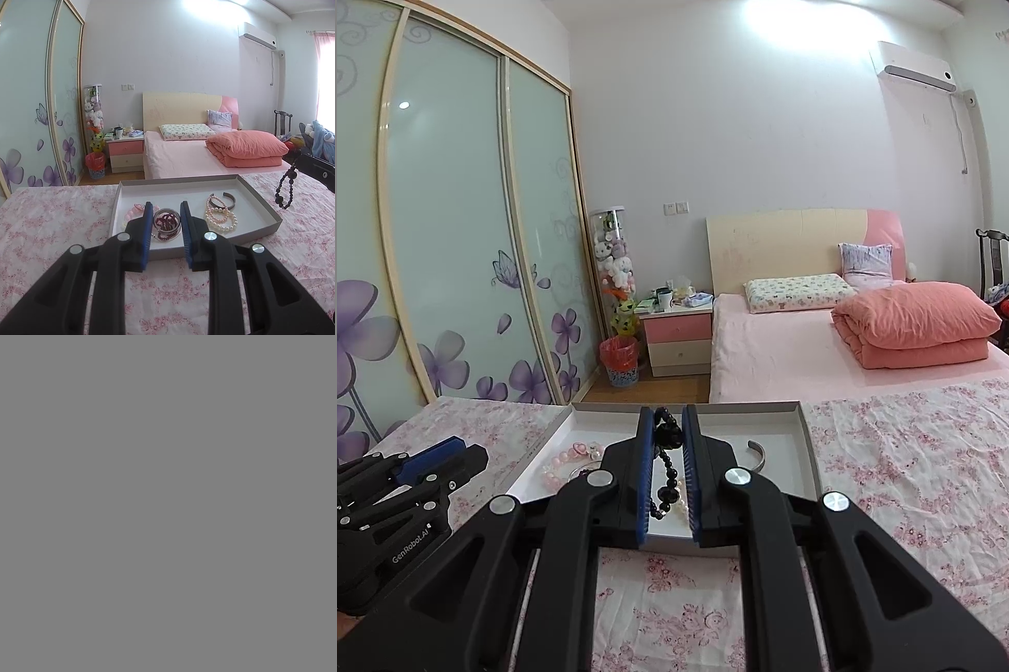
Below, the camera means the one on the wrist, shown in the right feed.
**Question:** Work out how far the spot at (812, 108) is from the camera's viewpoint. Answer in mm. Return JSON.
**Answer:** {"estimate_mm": 1686}

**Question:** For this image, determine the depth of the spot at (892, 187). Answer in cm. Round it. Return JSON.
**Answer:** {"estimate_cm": 177}

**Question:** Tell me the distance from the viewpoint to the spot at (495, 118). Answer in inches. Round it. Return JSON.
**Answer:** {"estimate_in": 46}

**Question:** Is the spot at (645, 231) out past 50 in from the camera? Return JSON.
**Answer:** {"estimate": true}

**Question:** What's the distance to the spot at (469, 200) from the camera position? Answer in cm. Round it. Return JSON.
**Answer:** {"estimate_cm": 110}

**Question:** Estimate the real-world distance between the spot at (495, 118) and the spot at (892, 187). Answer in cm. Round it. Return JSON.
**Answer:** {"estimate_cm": 262}

